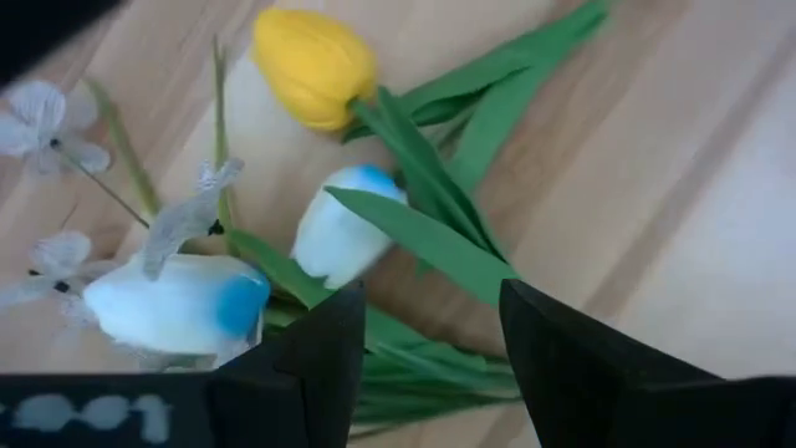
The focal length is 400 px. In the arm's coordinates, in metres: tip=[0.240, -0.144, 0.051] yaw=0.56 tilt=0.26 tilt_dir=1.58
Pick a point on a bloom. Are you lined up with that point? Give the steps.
Bloom: pixel (341, 243)
Where the gripper would land: (405, 254)
Gap right in the image ≈ -0.026 m
Gap up in the image ≈ 0.011 m
Image right, in the arm's axes = (cos(yaw), sin(yaw)) = (cos(0.56), sin(0.56)) = (0.847, 0.531)
Image up, in the arm's axes = (-sin(yaw), cos(yaw)) = (-0.531, 0.847)
Move = gap right * image right + gap up * image up = -0.026 * (0.847, 0.531) + 0.011 * (-0.531, 0.847) = (-0.028, -0.004) m
Target = tip + move = (0.240, -0.144) + (-0.028, -0.004) = (0.212, -0.148) m
Distance to move = sqrt((-0.028)^2 + (-0.004)^2) = 0.028 m
Lined up (within 0.02 m)? 0.028 >= 0.02, so no
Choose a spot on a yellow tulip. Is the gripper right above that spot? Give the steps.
Yellow tulip: pixel (314, 57)
Where the gripper would land: (405, 254)
Gap right in the image ≈ -0.034 m
Gap up in the image ≈ 0.071 m
Image right, in the arm's axes = (cos(yaw), sin(yaw)) = (cos(0.56), sin(0.56)) = (0.847, 0.531)
Image up, in the arm's axes = (-sin(yaw), cos(yaw)) = (-0.531, 0.847)
Move = gap right * image right + gap up * image up = -0.034 * (0.847, 0.531) + 0.071 * (-0.531, 0.847) = (-0.066, 0.042) m
Target = tip + move = (0.240, -0.144) + (-0.066, 0.042) = (0.174, -0.102) m
Distance to move = sqrt((-0.066)^2 + 0.042^2) = 0.078 m
Lined up (within 0.02 m)? 0.078 >= 0.02, so no
